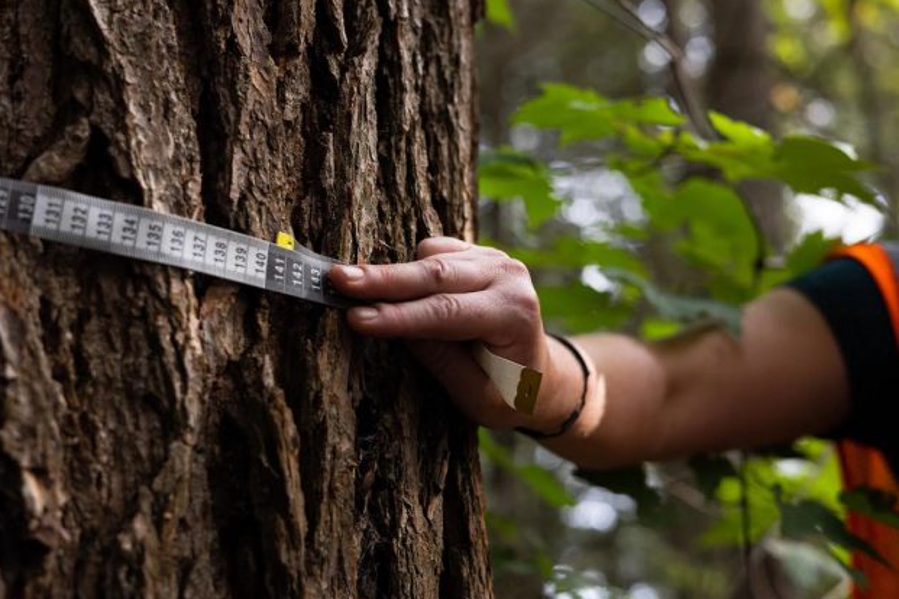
Query: From the camera's point of view, is the green leaf at (592,113) more than 500 mm away? (Y/N)
Result: Y
Query: How far are point (267,26) and the black beaded bracelet at (579,402) from each other?
Result: 293 mm
Query: Compare point (131,55) with the black beaded bracelet: which one is closer to the camera?
Result: point (131,55)
Query: need distance point (131,55) to point (172,104)
Result: 29 mm
